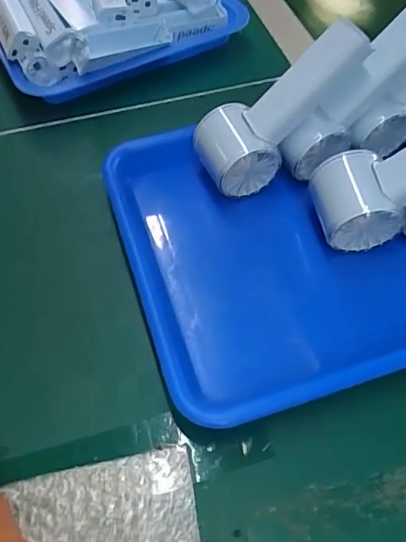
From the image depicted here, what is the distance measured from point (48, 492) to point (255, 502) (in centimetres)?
12.3

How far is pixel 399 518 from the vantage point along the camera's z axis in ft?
0.947

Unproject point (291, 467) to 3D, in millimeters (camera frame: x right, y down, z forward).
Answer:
(53, 118, 300)

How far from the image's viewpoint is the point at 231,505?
0.287 metres

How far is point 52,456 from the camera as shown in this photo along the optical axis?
297 millimetres

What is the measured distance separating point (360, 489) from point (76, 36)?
43.2 cm

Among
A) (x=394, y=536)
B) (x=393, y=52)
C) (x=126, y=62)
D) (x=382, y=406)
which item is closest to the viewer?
(x=394, y=536)

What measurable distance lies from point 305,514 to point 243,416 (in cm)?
6.5

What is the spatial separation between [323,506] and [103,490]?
0.129 m

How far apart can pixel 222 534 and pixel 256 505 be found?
0.025m

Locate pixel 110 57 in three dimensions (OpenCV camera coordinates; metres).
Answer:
(-0.089, -0.206, 0.444)

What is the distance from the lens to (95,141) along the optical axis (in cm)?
45.9

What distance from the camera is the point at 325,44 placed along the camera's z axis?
1.101 feet

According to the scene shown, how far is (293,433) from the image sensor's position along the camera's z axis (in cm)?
31.0

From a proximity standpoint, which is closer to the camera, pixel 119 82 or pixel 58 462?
pixel 58 462

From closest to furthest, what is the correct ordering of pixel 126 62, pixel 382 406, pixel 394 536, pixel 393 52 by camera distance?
pixel 394 536
pixel 382 406
pixel 393 52
pixel 126 62

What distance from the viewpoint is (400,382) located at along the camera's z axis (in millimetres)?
324

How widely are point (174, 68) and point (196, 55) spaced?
0.096 ft

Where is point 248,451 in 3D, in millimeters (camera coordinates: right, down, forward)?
(27, 111, 305)

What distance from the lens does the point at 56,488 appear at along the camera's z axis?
0.942 ft

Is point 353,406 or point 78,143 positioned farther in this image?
point 78,143

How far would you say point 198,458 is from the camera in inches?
11.79

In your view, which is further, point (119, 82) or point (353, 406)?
point (119, 82)
